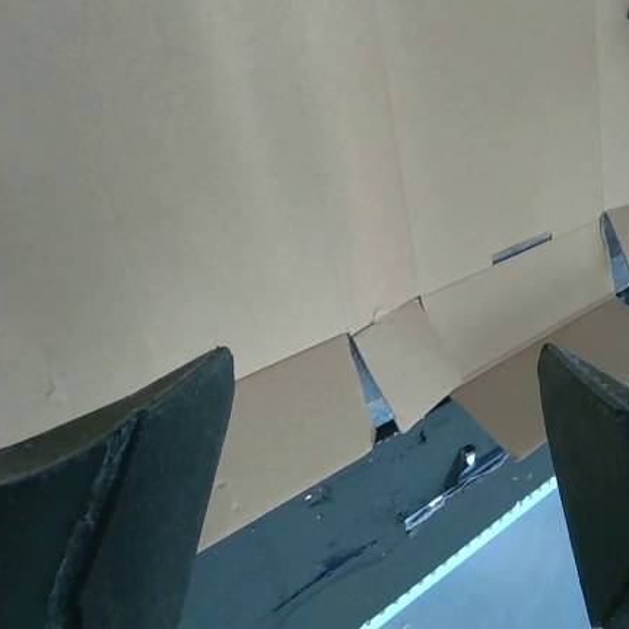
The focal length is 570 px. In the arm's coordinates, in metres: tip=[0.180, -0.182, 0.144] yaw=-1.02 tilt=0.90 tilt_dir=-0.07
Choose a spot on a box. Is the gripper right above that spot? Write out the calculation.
Box: pixel (276, 146)
Going straight down, the gripper lands at: (210, 277)
Error right in the image ≈ 0.034 m
Error up in the image ≈ 0.058 m
Image right, in the arm's axes = (cos(yaw), sin(yaw)) = (cos(-1.02), sin(-1.02)) = (0.523, -0.852)
Image up, in the arm's axes = (-sin(yaw), cos(yaw)) = (0.852, 0.523)
Move = error right * image right + error up * image up = 0.034 * (0.523, -0.852) + 0.058 * (0.852, 0.523) = (0.067, 0.001) m
New position = tip + move = (0.180, -0.182) + (0.067, 0.001) = (0.247, -0.181) m
Distance to move = sqrt(0.067^2 + 0.001^2) = 0.067 m
Lined up (within 0.02 m)? 0.067 >= 0.02, so no
